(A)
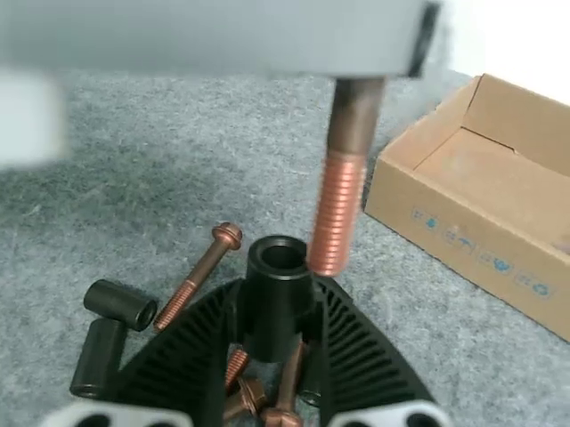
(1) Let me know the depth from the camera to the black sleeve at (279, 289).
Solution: 105 mm.
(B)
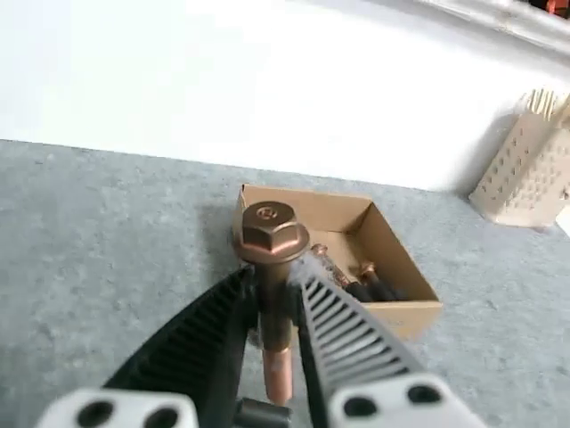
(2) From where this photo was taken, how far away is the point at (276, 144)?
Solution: 518 mm.
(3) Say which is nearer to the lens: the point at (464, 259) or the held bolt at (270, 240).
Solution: The held bolt at (270, 240).
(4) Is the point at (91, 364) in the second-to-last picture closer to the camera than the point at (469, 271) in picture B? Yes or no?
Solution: Yes.
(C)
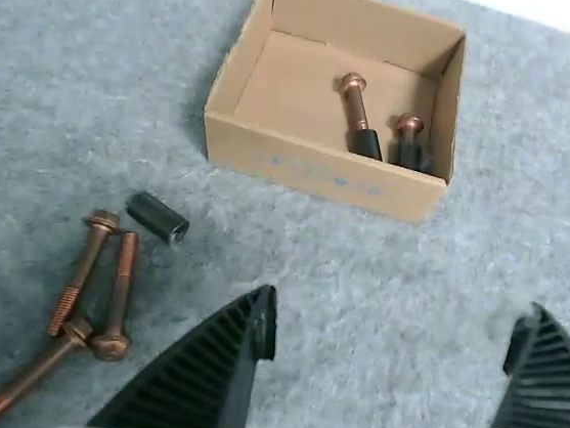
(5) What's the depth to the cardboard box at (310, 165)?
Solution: 290 mm.
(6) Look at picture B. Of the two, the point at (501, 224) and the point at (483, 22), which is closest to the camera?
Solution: The point at (483, 22).
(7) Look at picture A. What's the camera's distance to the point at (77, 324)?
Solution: 219 mm.
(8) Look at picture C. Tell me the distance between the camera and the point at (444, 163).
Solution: 291 mm.
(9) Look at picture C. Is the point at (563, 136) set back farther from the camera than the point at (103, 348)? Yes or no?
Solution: Yes.
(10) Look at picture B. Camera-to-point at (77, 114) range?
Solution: 428 mm.
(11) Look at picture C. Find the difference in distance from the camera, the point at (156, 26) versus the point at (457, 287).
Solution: 81 mm.
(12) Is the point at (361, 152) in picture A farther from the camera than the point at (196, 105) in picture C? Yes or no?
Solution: No.
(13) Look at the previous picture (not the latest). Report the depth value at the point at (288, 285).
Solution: 113 mm.
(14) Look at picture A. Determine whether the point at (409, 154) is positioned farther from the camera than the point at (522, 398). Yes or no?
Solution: Yes.
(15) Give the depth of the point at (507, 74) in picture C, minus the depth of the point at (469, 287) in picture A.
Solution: 150 mm.
